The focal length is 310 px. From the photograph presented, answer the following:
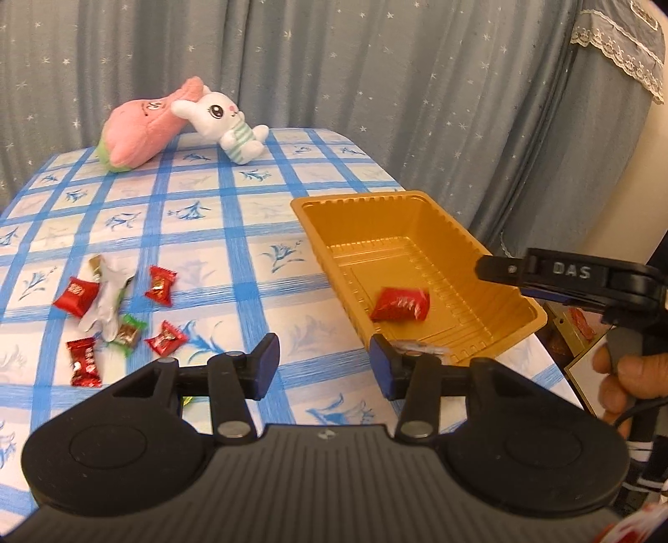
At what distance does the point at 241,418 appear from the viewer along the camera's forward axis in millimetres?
64

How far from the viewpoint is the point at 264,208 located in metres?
0.453

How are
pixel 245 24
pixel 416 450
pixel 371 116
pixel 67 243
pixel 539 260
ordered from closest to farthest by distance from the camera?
pixel 416 450 → pixel 539 260 → pixel 67 243 → pixel 245 24 → pixel 371 116

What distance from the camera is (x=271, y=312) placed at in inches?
12.61

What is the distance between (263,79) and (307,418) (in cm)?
74.8

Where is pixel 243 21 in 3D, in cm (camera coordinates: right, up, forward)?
(-19.5, 57.1, 55.1)

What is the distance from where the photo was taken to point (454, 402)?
263 mm

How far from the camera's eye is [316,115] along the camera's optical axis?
2.704 feet

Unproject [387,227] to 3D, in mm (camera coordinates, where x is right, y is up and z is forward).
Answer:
(88, 53, 440)

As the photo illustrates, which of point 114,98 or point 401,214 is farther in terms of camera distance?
point 114,98

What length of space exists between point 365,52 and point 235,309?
78.5 centimetres

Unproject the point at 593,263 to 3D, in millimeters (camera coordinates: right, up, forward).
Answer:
(147, 1, 124)

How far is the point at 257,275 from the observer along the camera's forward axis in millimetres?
358

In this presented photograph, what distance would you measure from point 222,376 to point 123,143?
1.704ft

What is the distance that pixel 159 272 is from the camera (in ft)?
1.022

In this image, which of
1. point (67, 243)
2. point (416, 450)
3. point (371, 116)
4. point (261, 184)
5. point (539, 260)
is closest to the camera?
point (416, 450)

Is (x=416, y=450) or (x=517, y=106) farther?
(x=517, y=106)

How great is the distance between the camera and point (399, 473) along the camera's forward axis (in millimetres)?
47

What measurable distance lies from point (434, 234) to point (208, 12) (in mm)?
655

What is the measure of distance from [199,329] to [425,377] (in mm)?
258

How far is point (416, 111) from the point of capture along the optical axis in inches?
37.22

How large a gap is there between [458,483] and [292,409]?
223 mm

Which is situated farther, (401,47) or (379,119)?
(379,119)
